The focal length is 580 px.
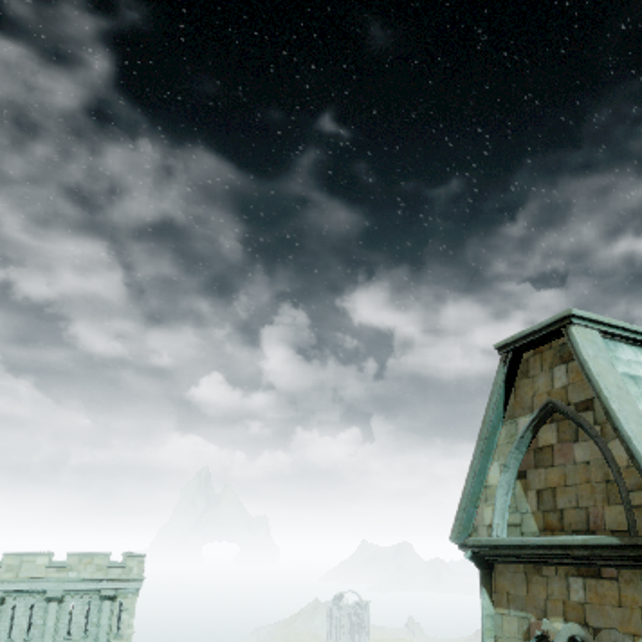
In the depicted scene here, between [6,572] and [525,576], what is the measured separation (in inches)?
1433

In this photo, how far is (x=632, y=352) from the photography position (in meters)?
11.3

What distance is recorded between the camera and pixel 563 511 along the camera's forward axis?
35.7ft

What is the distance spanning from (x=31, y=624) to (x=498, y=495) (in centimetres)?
3606

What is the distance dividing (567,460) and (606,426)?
1468mm

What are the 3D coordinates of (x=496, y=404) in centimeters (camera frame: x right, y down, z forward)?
(411, 200, 1277)

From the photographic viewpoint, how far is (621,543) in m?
8.94

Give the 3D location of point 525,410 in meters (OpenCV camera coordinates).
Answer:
(4.62, 2.06, 12.26)

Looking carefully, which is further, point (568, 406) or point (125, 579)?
point (125, 579)

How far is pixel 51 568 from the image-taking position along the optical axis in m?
37.7

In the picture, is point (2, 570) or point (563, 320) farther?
point (2, 570)

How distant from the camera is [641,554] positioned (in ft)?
28.4

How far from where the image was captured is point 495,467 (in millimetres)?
12819

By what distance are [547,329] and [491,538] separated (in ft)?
16.1

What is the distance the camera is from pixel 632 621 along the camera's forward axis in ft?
29.0

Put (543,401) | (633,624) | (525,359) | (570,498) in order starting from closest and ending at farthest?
(633,624), (570,498), (543,401), (525,359)

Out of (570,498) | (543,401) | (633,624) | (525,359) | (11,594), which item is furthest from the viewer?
(11,594)

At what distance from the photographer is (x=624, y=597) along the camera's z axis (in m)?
9.10

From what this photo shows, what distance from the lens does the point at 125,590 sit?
38.7 m

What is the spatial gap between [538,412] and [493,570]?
4.08m

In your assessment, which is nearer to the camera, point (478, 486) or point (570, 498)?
point (570, 498)

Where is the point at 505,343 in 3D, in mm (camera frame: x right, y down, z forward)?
(4217, 587, 12635)

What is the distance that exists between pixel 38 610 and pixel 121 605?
4795mm
